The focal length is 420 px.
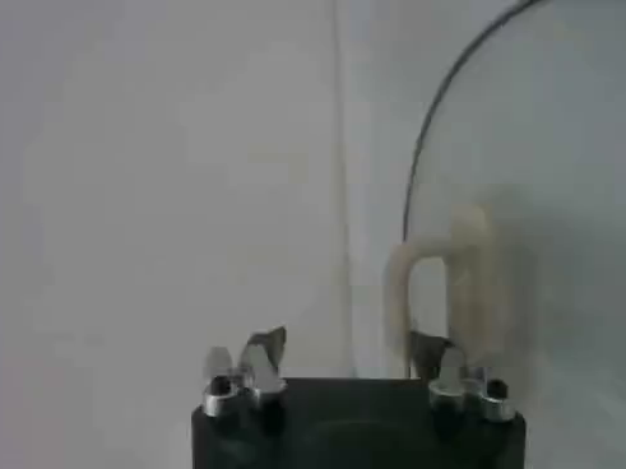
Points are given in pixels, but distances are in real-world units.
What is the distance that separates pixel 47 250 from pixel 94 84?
0.683 feet

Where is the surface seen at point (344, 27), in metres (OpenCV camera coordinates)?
(0.037, -0.239, 0.482)

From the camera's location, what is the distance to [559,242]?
186mm

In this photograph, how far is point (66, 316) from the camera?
0.54 metres

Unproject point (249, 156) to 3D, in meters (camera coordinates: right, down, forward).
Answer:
(-0.080, -0.099, 0.536)

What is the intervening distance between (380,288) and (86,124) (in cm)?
39.4

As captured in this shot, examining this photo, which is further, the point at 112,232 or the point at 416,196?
the point at 112,232

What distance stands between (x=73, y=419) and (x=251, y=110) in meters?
0.47

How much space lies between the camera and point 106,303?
21.30 inches

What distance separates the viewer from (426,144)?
0.30m

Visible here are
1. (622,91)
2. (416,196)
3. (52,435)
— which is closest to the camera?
(622,91)

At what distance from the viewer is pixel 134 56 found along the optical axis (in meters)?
0.50

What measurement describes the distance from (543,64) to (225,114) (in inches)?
16.11

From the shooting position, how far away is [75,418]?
21.96 inches

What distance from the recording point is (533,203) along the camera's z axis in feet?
0.65

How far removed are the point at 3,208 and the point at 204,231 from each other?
0.23 m

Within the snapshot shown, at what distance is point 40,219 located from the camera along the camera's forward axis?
515 mm

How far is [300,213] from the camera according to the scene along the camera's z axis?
557 millimetres

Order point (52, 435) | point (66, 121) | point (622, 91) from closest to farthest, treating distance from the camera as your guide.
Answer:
point (622, 91), point (66, 121), point (52, 435)

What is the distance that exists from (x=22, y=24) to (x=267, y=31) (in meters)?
0.27

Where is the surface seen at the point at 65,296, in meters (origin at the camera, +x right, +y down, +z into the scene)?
(-0.309, 0.077, 0.533)

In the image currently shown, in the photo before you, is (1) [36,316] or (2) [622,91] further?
(1) [36,316]

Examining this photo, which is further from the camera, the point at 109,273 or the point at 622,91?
the point at 109,273
